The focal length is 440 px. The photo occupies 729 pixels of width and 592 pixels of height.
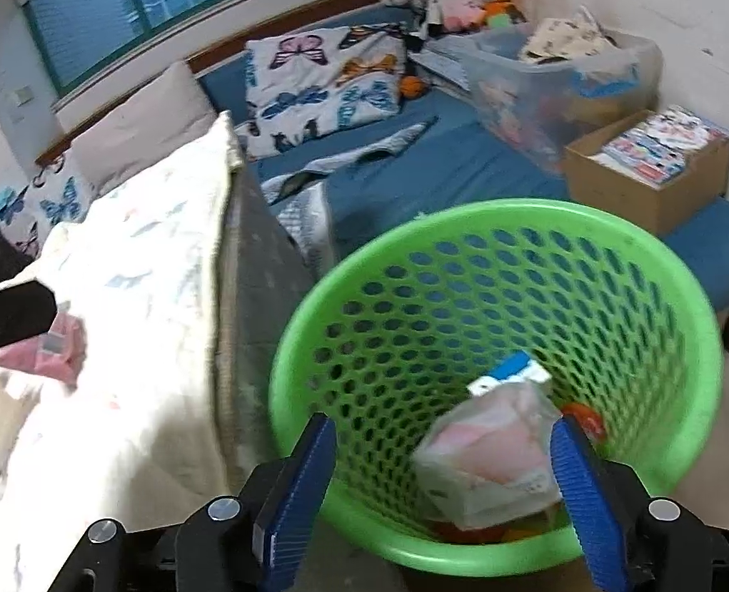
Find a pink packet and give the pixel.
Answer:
(45, 354)

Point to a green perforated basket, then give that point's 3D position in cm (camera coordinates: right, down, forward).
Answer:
(674, 315), at (18.6, 1.1, 21.9)

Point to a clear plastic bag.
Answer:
(490, 455)

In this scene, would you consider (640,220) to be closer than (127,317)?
No

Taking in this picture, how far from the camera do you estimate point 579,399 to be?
39.1 cm

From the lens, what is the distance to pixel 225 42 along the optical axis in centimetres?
163.2

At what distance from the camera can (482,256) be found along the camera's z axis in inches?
13.81

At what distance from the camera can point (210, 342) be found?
272mm

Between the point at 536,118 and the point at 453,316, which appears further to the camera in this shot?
the point at 536,118

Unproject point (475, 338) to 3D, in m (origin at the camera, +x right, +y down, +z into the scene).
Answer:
(0.104, 0.040, 0.404)

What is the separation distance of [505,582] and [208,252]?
1.296ft

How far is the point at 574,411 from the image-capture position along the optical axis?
1.232 ft

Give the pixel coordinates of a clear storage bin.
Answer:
(559, 70)

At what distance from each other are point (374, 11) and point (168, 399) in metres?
1.689

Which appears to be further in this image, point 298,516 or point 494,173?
point 494,173

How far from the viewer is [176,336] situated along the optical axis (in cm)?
28.8

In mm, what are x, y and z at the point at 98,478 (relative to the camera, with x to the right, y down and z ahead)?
(-169, 108, 218)

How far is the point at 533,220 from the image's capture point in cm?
31.7

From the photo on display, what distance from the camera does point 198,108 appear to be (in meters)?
1.455

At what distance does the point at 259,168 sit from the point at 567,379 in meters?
1.277

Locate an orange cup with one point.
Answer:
(584, 419)

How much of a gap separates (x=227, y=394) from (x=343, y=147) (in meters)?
1.156
